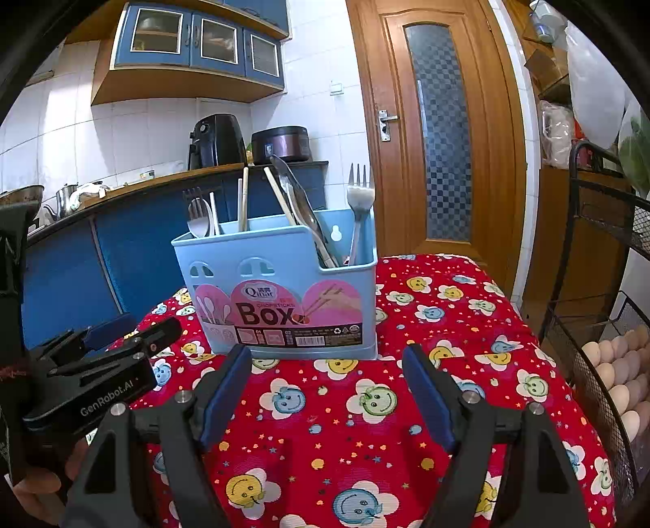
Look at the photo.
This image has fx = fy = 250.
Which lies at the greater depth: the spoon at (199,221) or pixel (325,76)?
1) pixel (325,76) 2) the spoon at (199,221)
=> 1) pixel (325,76)
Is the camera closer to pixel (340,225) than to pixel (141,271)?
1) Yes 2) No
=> 1) Yes
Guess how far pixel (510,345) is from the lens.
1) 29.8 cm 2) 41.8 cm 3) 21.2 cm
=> 3) 21.2 cm
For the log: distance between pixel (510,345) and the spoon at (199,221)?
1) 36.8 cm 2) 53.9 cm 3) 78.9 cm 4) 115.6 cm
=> 1) 36.8 cm
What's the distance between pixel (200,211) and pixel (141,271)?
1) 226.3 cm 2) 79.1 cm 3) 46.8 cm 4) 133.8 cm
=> 3) 46.8 cm
